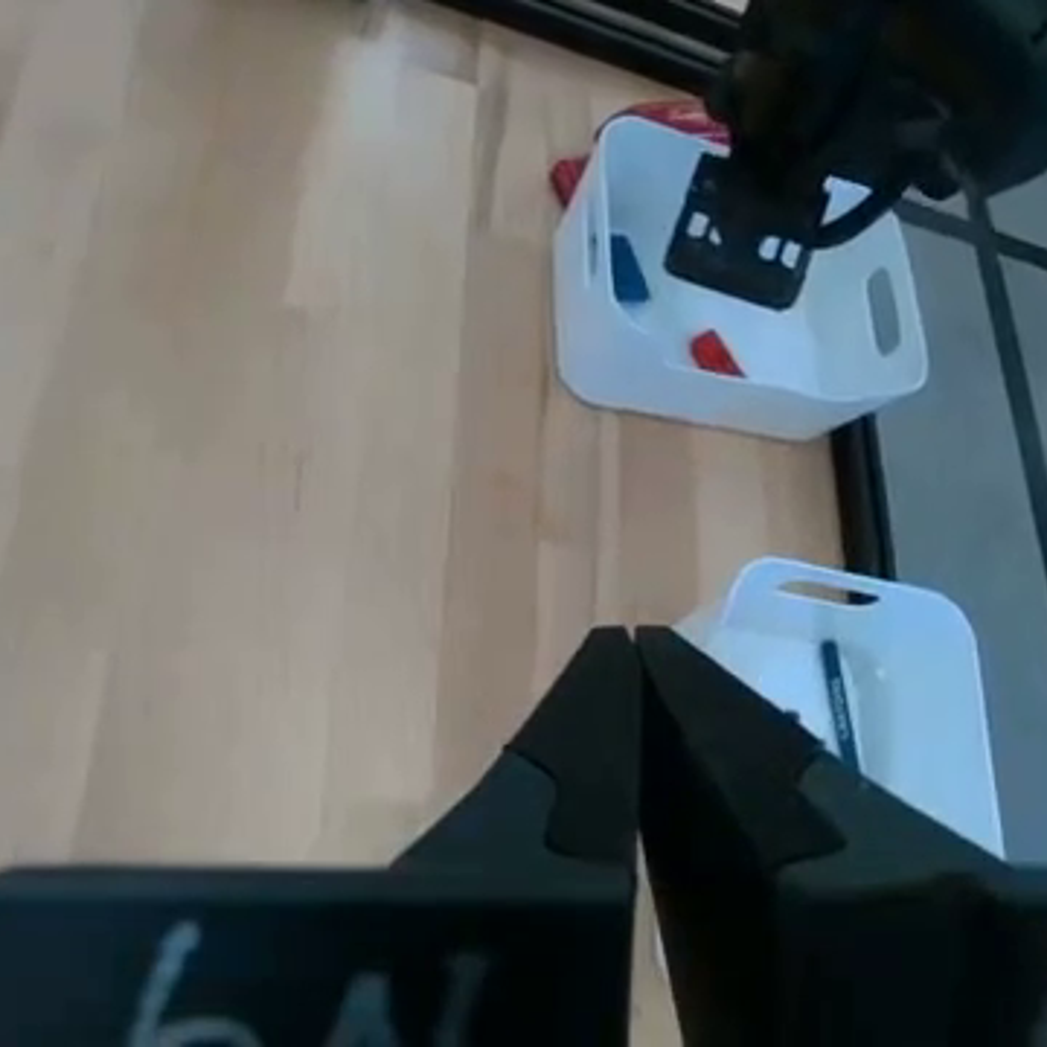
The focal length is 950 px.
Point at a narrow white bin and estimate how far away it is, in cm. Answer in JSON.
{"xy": [830, 353], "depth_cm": 58.7}
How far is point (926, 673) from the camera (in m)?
0.478
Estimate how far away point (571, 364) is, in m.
0.514
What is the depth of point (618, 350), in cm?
47.8
